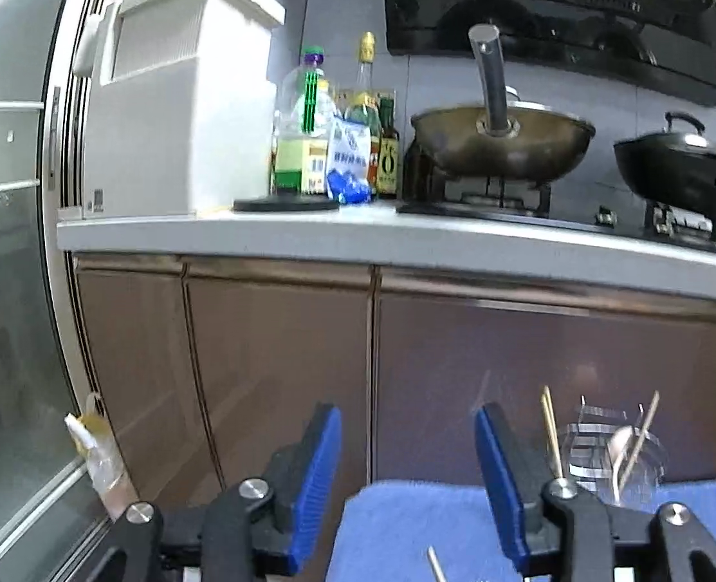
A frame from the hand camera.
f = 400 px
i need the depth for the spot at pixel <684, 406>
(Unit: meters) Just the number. 0.371
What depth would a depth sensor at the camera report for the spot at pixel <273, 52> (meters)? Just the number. 0.753
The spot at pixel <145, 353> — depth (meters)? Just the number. 0.540
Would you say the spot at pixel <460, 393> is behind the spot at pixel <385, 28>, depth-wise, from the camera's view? Nope
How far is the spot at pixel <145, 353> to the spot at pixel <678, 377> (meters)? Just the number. 0.748
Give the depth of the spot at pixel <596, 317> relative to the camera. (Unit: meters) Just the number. 0.376
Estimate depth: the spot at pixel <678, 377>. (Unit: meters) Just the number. 0.365
